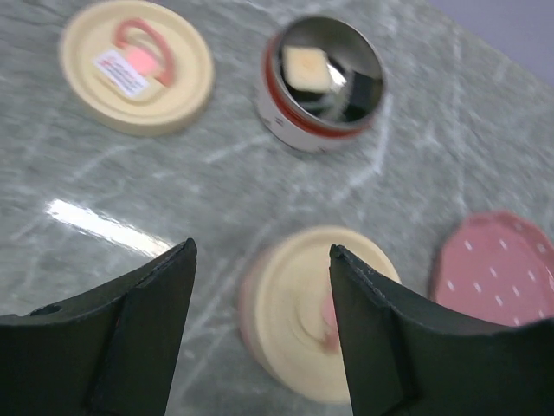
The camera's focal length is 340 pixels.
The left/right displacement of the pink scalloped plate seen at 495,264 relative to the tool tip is 0.24 meters to the right.
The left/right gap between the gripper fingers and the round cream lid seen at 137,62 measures 0.11 meters to the left.
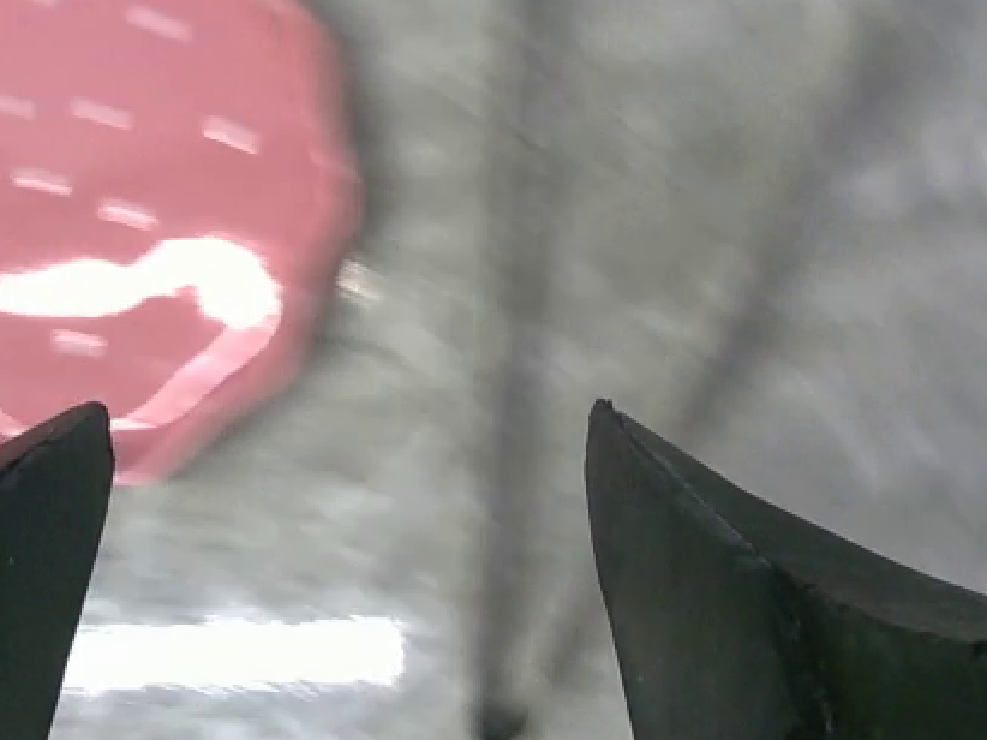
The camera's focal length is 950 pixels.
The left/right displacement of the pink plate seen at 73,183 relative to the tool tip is 0.09 meters to the left.
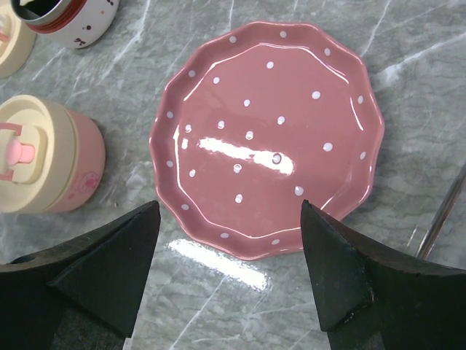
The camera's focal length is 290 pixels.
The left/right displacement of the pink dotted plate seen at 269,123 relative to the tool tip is 0.03 meters to the right.
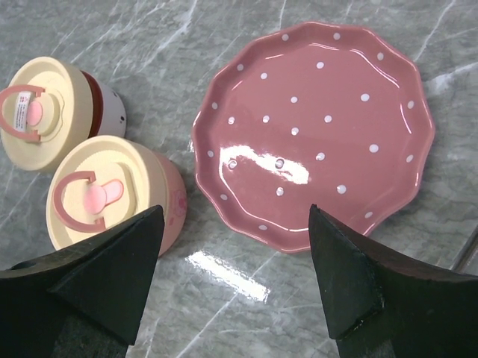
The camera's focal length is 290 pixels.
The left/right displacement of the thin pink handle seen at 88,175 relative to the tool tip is 0.13 meters to the left.
